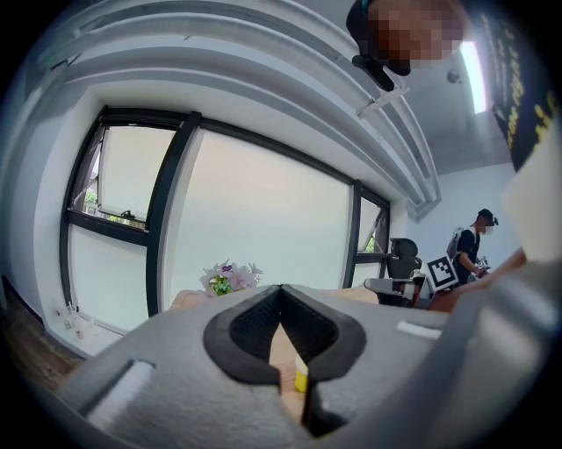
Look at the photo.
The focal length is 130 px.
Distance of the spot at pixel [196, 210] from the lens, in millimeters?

788

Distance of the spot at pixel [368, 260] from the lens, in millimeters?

1491

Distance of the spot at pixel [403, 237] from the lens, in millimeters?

1506

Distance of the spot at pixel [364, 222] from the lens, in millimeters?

1683

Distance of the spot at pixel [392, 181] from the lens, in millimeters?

1316

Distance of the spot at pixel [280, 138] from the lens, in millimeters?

937

